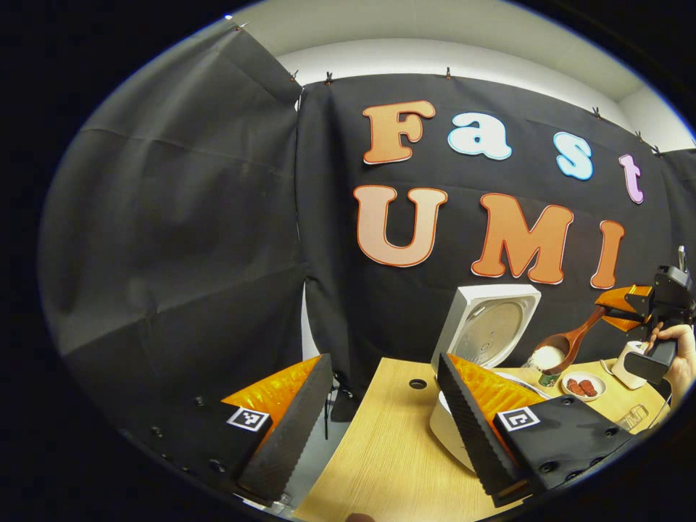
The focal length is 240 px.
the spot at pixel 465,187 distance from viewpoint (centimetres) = 65
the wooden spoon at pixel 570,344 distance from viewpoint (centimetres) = 21
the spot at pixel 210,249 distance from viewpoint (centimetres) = 51
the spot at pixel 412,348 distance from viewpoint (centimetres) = 84
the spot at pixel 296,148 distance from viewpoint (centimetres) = 86
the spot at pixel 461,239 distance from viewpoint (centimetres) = 68
